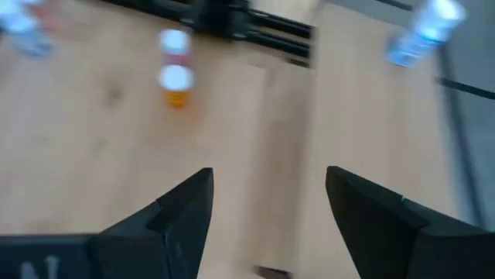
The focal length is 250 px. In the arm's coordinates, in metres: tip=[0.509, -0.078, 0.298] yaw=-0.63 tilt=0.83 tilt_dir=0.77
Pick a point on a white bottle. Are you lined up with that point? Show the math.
White bottle: pixel (441, 15)
Where the gripper would land if it went straight down: (216, 235)
Gap right in the picture ≈ 0.248 m
Gap up in the picture ≈ 0.244 m
Picture right, in the arm's axes = (cos(yaw), sin(yaw)) = (cos(-0.63), sin(-0.63)) = (0.808, -0.589)
Picture up, in the arm's axes = (-sin(yaw), cos(yaw)) = (0.589, 0.808)
Move = gap right × picture right + gap up × picture up = 0.248 × (0.808, -0.589) + 0.244 × (0.589, 0.808) = (0.344, 0.051) m
Goal = tip + move = (0.509, -0.078) + (0.344, 0.051) = (0.853, -0.027) m
Length of the move = √(0.344² + 0.051²) = 0.348 m
Lined up (within 0.02 m)? 0.348 ≥ 0.02, so no
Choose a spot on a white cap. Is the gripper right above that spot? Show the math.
White cap: pixel (174, 38)
Where the gripper would land if it went straight down: (216, 235)
Gap right in the picture ≈ -0.092 m
Gap up in the picture ≈ 0.286 m
Picture right, in the arm's axes = (cos(yaw), sin(yaw)) = (cos(-0.63), sin(-0.63)) = (0.808, -0.589)
Picture up, in the arm's axes = (-sin(yaw), cos(yaw)) = (0.589, 0.808)
Move = gap right × picture right + gap up × picture up = -0.092 × (0.808, -0.589) + 0.286 × (0.589, 0.808) = (0.094, 0.285) m
Goal = tip + move = (0.509, -0.078) + (0.094, 0.285) = (0.603, 0.207) m
Length of the move = √(0.094² + 0.285²) = 0.300 m
Lined up (within 0.02 m)? 0.300 ≥ 0.02, so no
